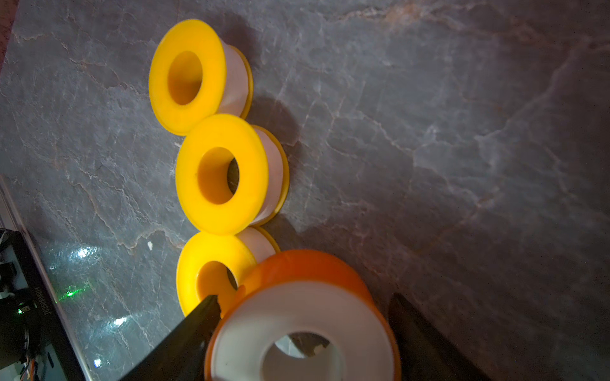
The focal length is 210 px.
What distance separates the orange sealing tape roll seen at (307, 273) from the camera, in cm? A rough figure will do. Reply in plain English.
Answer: The z-distance from the camera to the orange sealing tape roll seen at (307, 273) is 8 centimetres.
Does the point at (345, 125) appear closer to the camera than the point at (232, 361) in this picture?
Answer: no
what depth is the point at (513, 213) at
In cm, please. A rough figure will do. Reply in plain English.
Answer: The distance from the camera to the point at (513, 213) is 8 centimetres.
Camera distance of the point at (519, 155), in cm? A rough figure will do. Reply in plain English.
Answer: The range from the camera to the point at (519, 155) is 8 centimetres.
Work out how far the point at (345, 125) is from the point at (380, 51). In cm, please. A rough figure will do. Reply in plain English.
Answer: Straight-line distance, the point at (345, 125) to the point at (380, 51): 4 centimetres.
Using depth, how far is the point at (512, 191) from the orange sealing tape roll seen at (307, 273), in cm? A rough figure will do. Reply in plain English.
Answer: The distance separating the point at (512, 191) and the orange sealing tape roll seen at (307, 273) is roughly 9 centimetres.
